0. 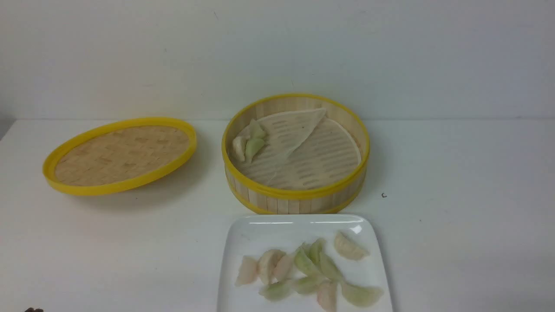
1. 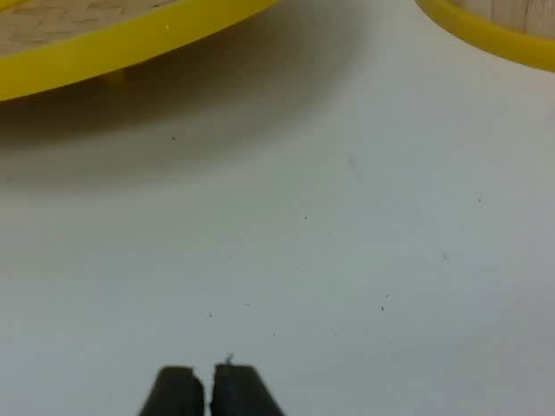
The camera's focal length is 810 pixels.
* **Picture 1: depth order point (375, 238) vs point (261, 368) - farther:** point (375, 238)
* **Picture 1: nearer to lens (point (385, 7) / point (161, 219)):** point (161, 219)
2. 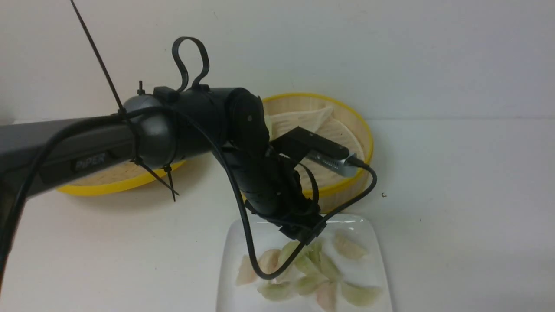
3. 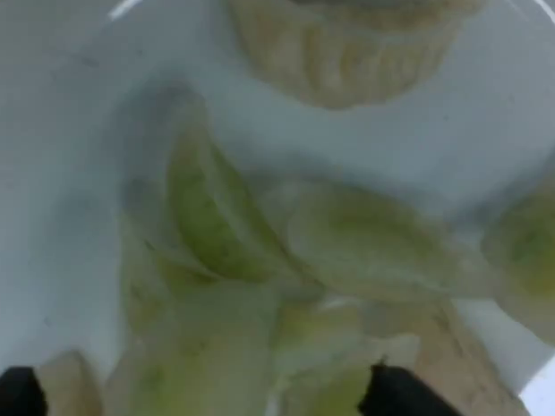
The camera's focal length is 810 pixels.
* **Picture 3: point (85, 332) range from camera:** 17.5 centimeters
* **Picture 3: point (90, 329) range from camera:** 17.5 centimeters
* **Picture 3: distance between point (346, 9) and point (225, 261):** 5.9 centimeters
